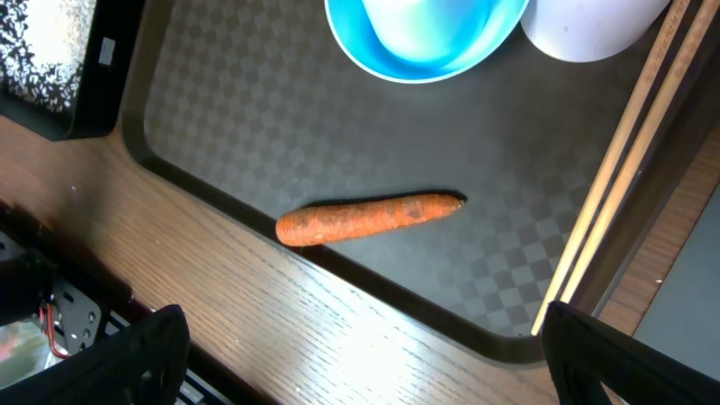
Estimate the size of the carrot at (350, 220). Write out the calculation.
Actual size ≈ 13.2 cm
Edge pixels: (275, 230), (459, 207)
Size in pixels = √((459 − 275)² + (230 − 207)²) = 185 px
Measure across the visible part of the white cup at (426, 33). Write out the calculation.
Actual size ≈ 5.9 cm
Edge pixels: (376, 33), (477, 33)
Size in pixels = 477 − 376 = 101 px
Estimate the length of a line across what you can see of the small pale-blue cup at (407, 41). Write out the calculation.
Actual size ≈ 9.4 cm
Edge pixels: (336, 41), (502, 41)
Size in pixels = 502 − 336 = 166 px
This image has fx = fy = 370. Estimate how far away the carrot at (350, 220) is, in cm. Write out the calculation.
Depth = focal length × actual size ÷ size in pixels = 370 × 13.2 ÷ 185 = 26.4 cm
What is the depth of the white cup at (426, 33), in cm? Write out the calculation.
Depth = focal length × actual size ÷ size in pixels = 370 × 5.9 ÷ 101 = 21.6 cm
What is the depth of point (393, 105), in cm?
26.2
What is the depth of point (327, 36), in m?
0.274
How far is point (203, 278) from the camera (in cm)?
33.4
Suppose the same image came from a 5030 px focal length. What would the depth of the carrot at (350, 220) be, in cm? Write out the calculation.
Depth = focal length × actual size ÷ size in pixels = 5030 × 13.2 ÷ 185 = 358.9 cm
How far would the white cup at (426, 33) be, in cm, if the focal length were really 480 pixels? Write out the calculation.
Depth = focal length × actual size ÷ size in pixels = 480 × 5.9 ÷ 101 = 28.0 cm
